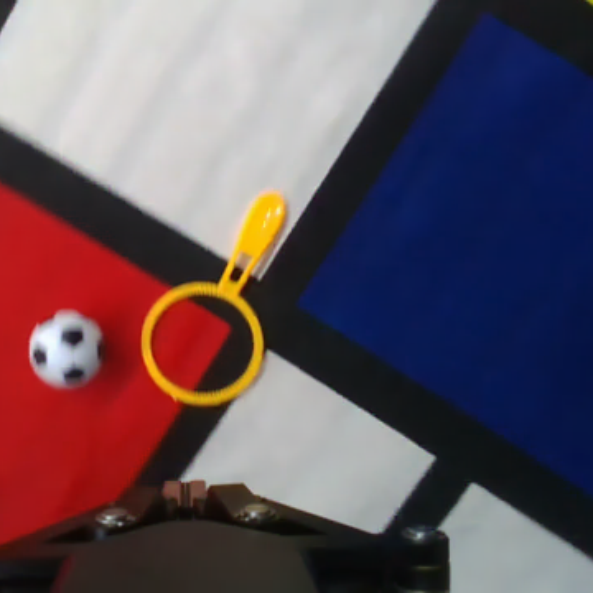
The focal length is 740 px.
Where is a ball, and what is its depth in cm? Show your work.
Location: (65, 350)
Edges: (65, 310), (65, 387)
Apparent size = 387 - 310 = 77 px
True size ≈ 3.6 cm
Distance from the camera = focal length × true size / apparent size = 740 × 3.6 / 77 = 34.6 cm
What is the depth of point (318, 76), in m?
0.346
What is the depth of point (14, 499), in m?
0.384
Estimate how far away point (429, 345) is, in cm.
35.8
